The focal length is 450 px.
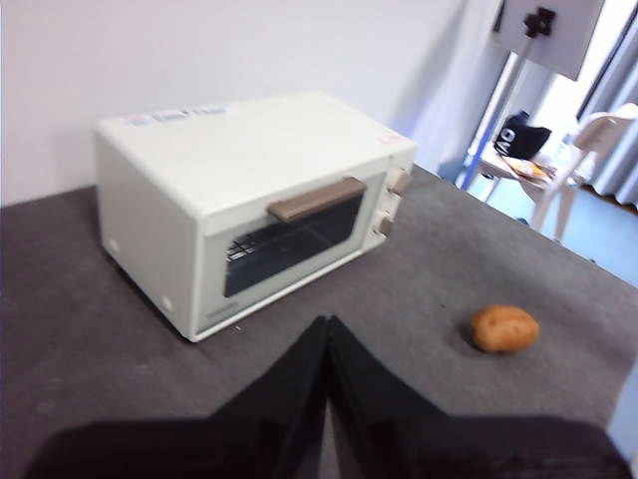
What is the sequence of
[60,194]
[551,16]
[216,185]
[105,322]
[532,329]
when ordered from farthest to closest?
[551,16]
[60,194]
[532,329]
[105,322]
[216,185]

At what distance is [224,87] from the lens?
0.82m

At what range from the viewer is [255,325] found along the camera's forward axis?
22.69 inches

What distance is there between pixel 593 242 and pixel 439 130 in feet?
4.79

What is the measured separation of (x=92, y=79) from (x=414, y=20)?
2.624ft

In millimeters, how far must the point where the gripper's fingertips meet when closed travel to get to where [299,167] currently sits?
400

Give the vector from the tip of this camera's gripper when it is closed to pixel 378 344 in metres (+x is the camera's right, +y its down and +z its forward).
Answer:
(0.067, 0.108, 0.470)

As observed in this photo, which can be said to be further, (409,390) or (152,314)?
(152,314)

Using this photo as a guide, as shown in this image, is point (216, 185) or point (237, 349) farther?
point (237, 349)

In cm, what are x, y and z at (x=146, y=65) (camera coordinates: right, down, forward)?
(-27.6, -26.7, 69.6)

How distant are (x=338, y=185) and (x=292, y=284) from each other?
0.16 metres

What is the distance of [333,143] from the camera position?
0.58 metres

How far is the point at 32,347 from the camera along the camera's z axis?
0.49 m

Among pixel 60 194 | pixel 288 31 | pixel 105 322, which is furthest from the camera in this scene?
pixel 288 31

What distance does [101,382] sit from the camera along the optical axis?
0.47m

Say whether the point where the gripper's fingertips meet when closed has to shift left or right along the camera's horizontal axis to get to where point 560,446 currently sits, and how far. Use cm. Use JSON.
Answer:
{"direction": "right", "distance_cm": 2.6}

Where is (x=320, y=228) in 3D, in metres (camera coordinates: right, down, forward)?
(-0.008, -0.015, 0.572)

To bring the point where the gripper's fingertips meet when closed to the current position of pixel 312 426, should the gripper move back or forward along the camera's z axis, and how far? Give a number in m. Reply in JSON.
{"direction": "back", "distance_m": 0.024}

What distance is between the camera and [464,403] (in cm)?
54.8

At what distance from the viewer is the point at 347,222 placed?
618mm

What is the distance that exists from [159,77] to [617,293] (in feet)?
2.81

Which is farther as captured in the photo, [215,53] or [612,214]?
[612,214]

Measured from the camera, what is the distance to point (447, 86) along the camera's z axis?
146.2 cm

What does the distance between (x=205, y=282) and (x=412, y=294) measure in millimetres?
340

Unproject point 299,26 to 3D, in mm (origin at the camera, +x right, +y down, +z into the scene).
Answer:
(-51, -408, 869)

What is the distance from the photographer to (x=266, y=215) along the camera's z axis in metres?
0.47

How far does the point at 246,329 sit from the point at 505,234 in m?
0.57
